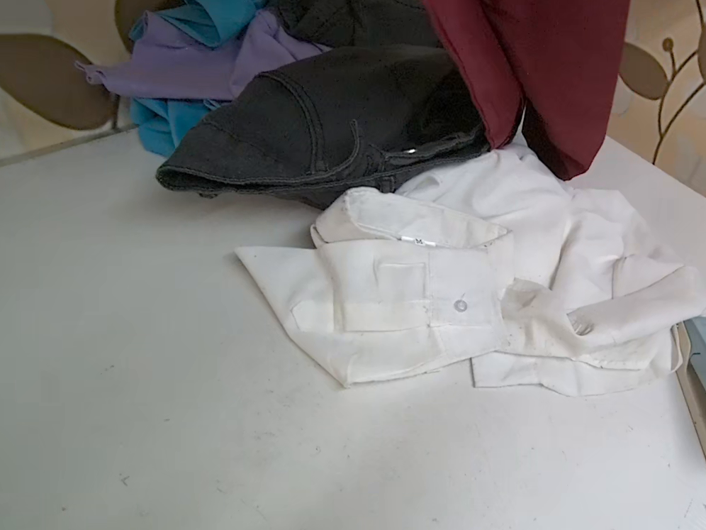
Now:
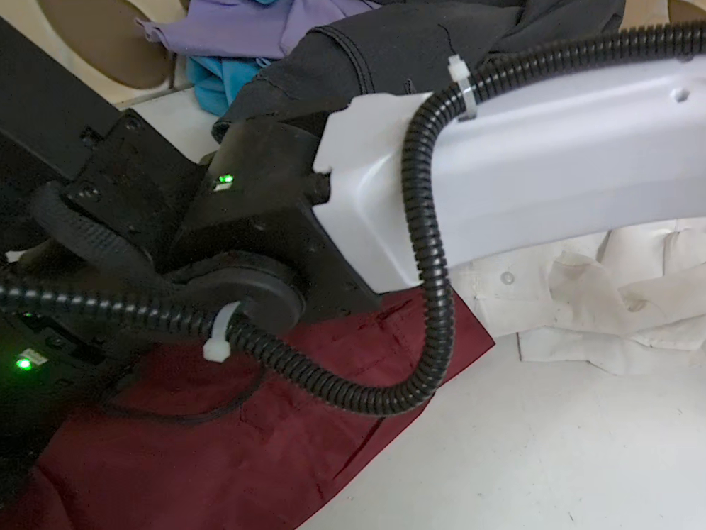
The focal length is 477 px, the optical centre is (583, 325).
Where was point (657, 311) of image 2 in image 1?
[606, 332]
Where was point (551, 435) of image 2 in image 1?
[505, 458]
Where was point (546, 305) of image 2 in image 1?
[499, 331]
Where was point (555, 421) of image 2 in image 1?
[509, 443]
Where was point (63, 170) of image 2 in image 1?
moved
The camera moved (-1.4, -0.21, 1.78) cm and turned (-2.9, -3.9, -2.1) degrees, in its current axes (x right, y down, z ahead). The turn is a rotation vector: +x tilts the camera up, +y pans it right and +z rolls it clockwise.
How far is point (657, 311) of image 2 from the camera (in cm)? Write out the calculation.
Match in image 1: (606, 332)
Lens distortion: small
Without the rotation = (606, 332) rotated by (2.9, 3.9, 2.1) degrees = (639, 309)
Shift in x = 639 - 657 = -18 px
Pixels from centre = 639 - 583 = 56 px
Depth = (focal length * move right - pixels from centre * move ahead) / shift = (477 * (-1.4) - 56 * 1.78) / (-18) = (-667.8 - 99.68) / (-18) = -767.48 / (-18) = 42.6 cm
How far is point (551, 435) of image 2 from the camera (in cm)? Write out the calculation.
Match in image 1: (505, 458)
Lens distortion: small, but non-square pixels can throw off triangulation
Depth by eye ≈ 36.4 cm
